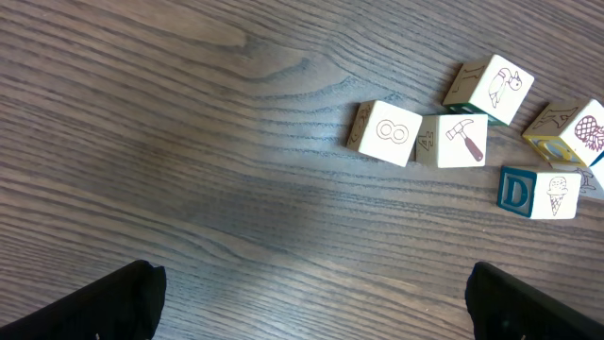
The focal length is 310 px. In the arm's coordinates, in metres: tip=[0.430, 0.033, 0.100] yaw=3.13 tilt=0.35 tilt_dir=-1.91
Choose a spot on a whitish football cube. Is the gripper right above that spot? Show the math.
Whitish football cube: at (387, 124)
Going straight down, the gripper lands at: (282, 201)
Offset right in the image ≈ 0.056 m
Offset up in the image ≈ 0.051 m
Image right, in the arm's axes = (cos(yaw), sin(yaw)) = (cos(3.13), sin(3.13)) = (-1.000, 0.012)
Image up, in the arm's axes = (-sin(yaw), cos(yaw)) = (-0.012, -1.000)
Move = offset right * image right + offset up * image up = 0.056 * (-1.000, 0.012) + 0.051 * (-0.012, -1.000) = (-0.057, -0.050) m
Goal = tip + move = (0.430, 0.033) + (-0.057, -0.050) = (0.373, -0.017) m
Distance to move = sqrt((-0.057)^2 + (-0.050)^2) = 0.076 m
Lined up (within 0.02 m)? 0.076 >= 0.02, so no
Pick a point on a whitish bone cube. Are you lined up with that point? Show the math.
Whitish bone cube: at (538, 190)
Going straight down, the gripper lands at: (282, 201)
Offset right in the image ≈ 0.157 m
Offset up in the image ≈ 0.012 m
Image right, in the arm's axes = (cos(yaw), sin(yaw)) = (cos(3.13), sin(3.13)) = (-1.000, 0.012)
Image up, in the arm's axes = (-sin(yaw), cos(yaw)) = (-0.012, -1.000)
Move = offset right * image right + offset up * image up = 0.157 * (-1.000, 0.012) + 0.012 * (-0.012, -1.000) = (-0.157, -0.010) m
Goal = tip + move = (0.430, 0.033) + (-0.157, -0.010) = (0.273, 0.023) m
Distance to move = sqrt((-0.157)^2 + (-0.010)^2) = 0.157 m
Lined up (within 0.02 m)? 0.157 >= 0.02, so no
